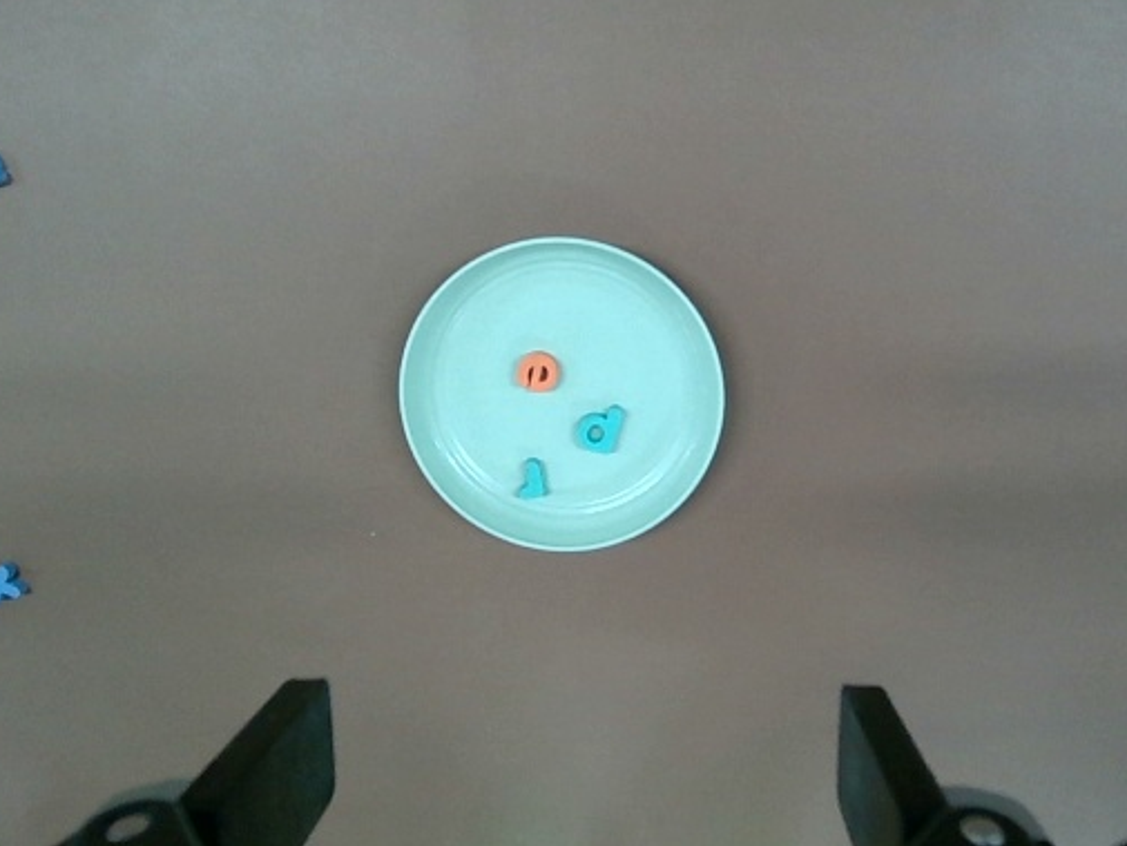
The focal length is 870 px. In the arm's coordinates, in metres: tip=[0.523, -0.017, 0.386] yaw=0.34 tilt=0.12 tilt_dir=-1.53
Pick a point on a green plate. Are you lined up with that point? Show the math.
Green plate: at (628, 340)
Where the gripper would land: (648, 344)
Offset right in the picture ≈ -0.013 m
Offset up in the picture ≈ 0.003 m
Picture right, in the arm's axes = (cos(yaw), sin(yaw)) = (cos(0.34), sin(0.34)) = (0.943, 0.333)
Picture up, in the arm's axes = (-sin(yaw), cos(yaw)) = (-0.333, 0.943)
Move = offset right × picture right + offset up × picture up = -0.013 × (0.943, 0.333) + 0.003 × (-0.333, 0.943) = (-0.013, -0.002) m
Target = tip + move = (0.523, -0.017) + (-0.013, -0.002) = (0.510, -0.019) m
Length of the move = √((-0.013)² + (-0.002)²) = 0.013 m
Lined up (within 0.02 m)? 0.013 < 0.02, so yes
